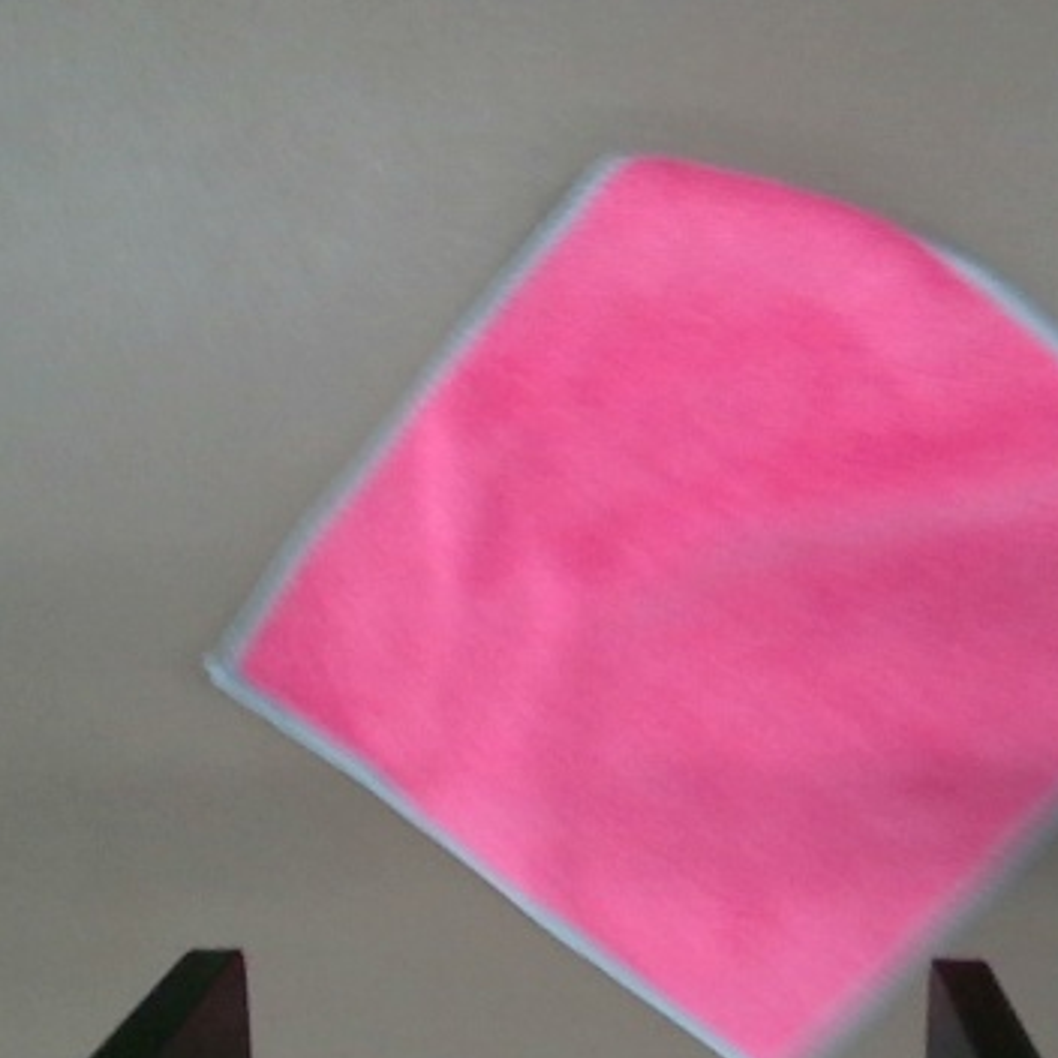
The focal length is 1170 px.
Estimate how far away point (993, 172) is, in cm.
33.0
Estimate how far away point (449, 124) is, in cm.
33.2
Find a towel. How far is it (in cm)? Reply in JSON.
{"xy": [758, 578], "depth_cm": 35.2}
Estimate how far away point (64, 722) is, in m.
0.366
